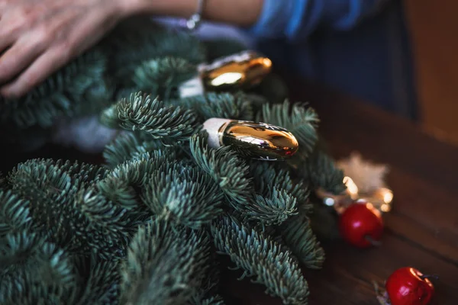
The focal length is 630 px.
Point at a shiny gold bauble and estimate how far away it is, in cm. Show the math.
Location: (252, 139)
Edge pixels: (204, 128), (298, 148)
Size in pixels = √((298 − 204)² + (148 − 128)²) = 96 px
Real size ≈ 5.4 cm
Depth = focal length × real size / size in pixels = 630 × 5.4 / 96 = 35.4 cm
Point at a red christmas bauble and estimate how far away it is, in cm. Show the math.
Location: (361, 225)
Edge pixels: (349, 206), (372, 245)
Size in pixels = √((372 − 349)² + (245 − 206)²) = 45 px
Real size ≈ 3.0 cm
Depth = focal length × real size / size in pixels = 630 × 3.0 / 45 = 42.0 cm
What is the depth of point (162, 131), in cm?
35.6
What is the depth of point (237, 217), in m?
0.359
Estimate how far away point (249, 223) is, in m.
0.359
